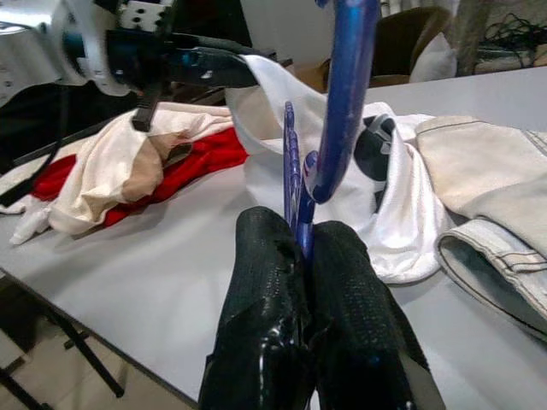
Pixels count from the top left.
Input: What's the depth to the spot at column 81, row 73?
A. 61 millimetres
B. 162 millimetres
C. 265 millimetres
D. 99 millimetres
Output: C
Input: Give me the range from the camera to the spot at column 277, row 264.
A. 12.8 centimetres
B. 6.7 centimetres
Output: B
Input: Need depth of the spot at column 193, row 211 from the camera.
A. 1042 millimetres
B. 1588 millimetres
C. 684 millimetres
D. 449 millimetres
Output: D
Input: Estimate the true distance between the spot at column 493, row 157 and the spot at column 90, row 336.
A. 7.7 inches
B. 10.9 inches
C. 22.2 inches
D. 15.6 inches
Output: D
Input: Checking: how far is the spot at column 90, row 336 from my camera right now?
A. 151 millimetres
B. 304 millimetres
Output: B
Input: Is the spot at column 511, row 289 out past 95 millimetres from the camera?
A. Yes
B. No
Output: A
